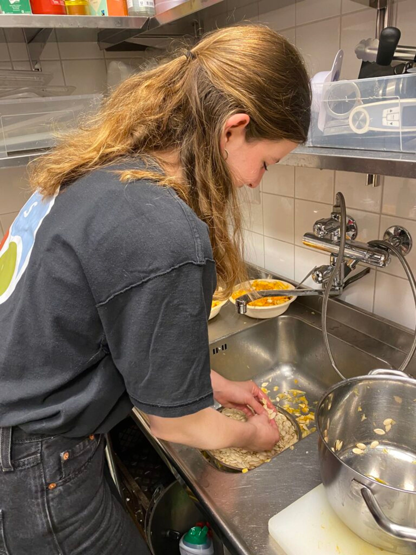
How much distance separates the camera from the stainless steel sink? around 164.1 cm
the point at (174, 235) or the white ceramic bowl seen at (267, 309) nearer to camera the point at (174, 235)
depth check: the point at (276, 68) vs the flexible metal hose seen at (333, 274), which is farther the flexible metal hose seen at (333, 274)
Range to the point at (251, 46)? around 101.8 cm
Tell me how far into the scene the point at (263, 59) sits, measured from the camera. around 101.3 cm
Taking depth into account, what's the distance between the point at (174, 235) and the flexible metal hose seen at (333, 274)? around 61.9 cm
